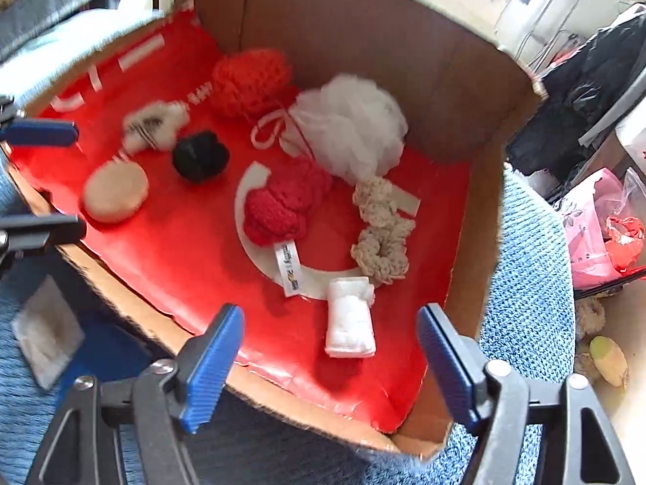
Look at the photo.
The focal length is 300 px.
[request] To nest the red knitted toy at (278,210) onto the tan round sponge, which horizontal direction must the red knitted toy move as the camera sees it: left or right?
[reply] left
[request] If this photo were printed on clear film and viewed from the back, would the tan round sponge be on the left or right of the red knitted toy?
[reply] right
